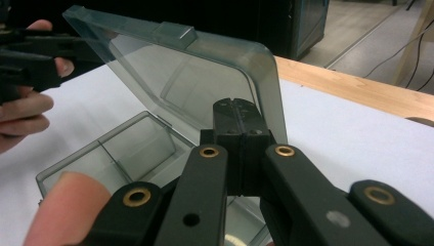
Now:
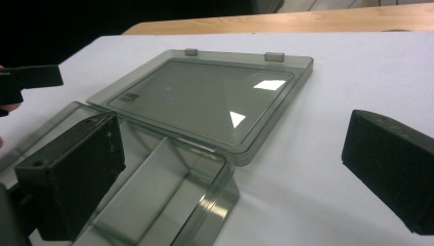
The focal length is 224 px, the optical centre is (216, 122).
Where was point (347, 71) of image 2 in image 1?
[379, 149]
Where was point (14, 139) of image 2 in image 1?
[80, 122]
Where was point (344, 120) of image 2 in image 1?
hidden
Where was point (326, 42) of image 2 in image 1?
[365, 116]
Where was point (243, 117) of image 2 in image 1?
hidden
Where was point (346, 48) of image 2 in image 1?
[381, 128]
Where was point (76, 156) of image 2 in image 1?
on the gripper
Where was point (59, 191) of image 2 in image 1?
on the gripper
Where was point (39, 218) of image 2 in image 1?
on the gripper
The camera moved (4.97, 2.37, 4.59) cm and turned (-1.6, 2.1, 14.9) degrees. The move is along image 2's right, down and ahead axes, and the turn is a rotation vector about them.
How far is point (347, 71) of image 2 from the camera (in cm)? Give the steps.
In image 1: (379, 149)
Lens distortion: small
Corrected for the turn = (379, 149) rotated by (1.6, -2.1, -14.9) degrees = (367, 102)
Disparity in y = 102 − 71 = 31 px
Pixels from centre = 102 − 122 = -20 px
Depth = (focal length × move down − pixels from centre × move ahead) ÷ disparity = (224 × 2.37 − (-20) × 4.59) ÷ 31 = (530.88 − (-91.8)) ÷ 31 = 622.68 ÷ 31 = 20.1 cm
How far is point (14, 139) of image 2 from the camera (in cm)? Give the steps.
In image 1: (80, 122)
Lens distortion: small
Corrected for the turn = (80, 122) rotated by (1.6, -2.1, -14.9) degrees = (73, 153)
Disparity in x = 73 − 14 = 59 px
Pixels from centre = 73 − 216 = -143 px
Depth = (focal length × move right − pixels from centre × move ahead) ÷ disparity = (224 × 4.97 − (-143) × 4.59) ÷ 59 = (1113.28 − (-656.37)) ÷ 59 = 1769.65 ÷ 59 = 30.0 cm
